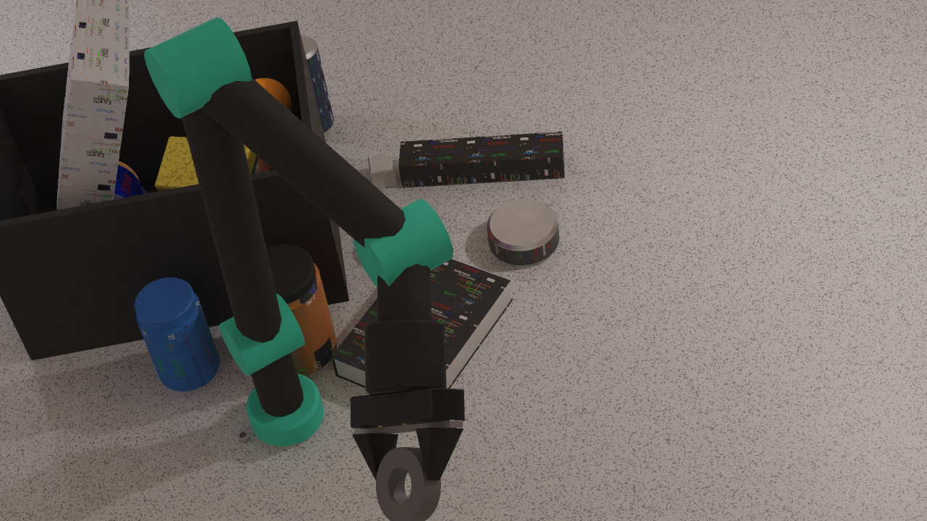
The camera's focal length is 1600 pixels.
Prompt: Less than 4 m from the camera: is that where point (349, 281) is? Reply YES or NO.
Response: YES

Prompt: How far does point (241, 37) lie from the point of view of this shot?
Response: 1.91 m

Prompt: how far away is the jar @ (177, 334) from the box @ (94, 103)
Response: 0.27 m

Prompt: Find the depth of the box @ (94, 103).
Response: 1.69 m

Prompt: How far does the jar @ (177, 334) lie from the point of view of this shot?
Response: 1.75 m

Prompt: Camera distance of point (67, 329)?
Response: 1.86 m

